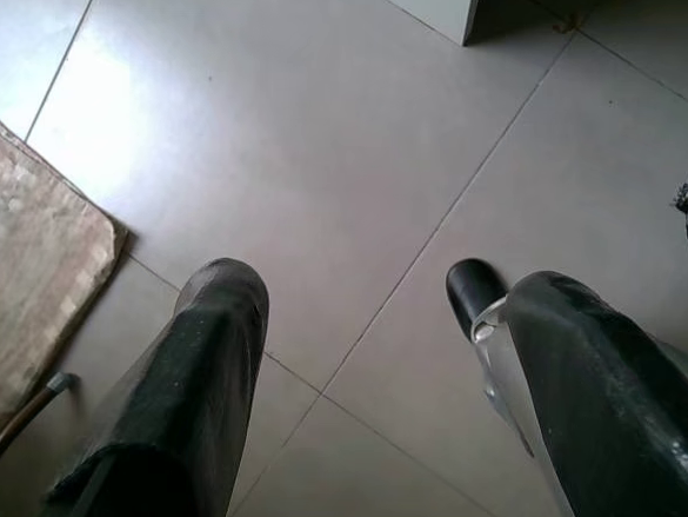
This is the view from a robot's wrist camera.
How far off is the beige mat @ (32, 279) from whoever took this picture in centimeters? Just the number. 76.0
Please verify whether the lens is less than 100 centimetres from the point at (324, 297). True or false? True.
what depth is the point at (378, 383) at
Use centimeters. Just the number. 68.8
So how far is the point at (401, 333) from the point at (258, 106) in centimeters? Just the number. 37.3
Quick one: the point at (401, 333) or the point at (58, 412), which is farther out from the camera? point at (58, 412)
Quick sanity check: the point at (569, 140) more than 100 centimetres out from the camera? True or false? False.
